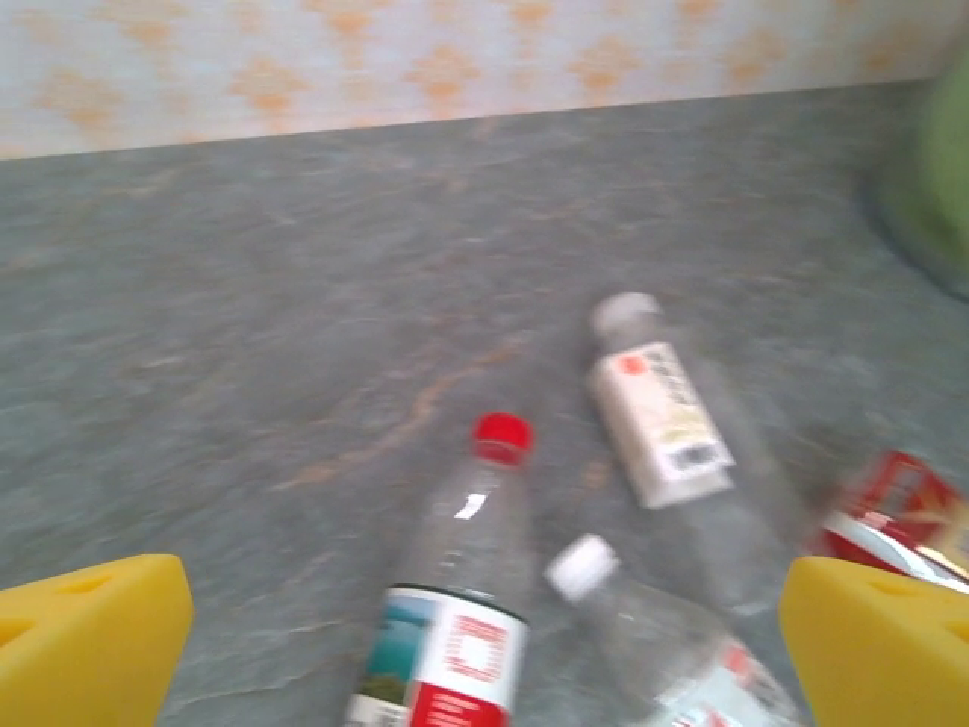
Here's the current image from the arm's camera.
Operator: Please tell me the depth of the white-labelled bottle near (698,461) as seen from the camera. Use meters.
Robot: Maybe 0.308 m.
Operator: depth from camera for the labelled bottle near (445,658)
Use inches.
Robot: About 9.6 in.
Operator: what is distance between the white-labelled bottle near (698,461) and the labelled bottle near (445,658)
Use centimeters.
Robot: Somewhere around 15.9 cm.
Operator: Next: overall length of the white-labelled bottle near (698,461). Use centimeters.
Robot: It measures roughly 19.1 cm.
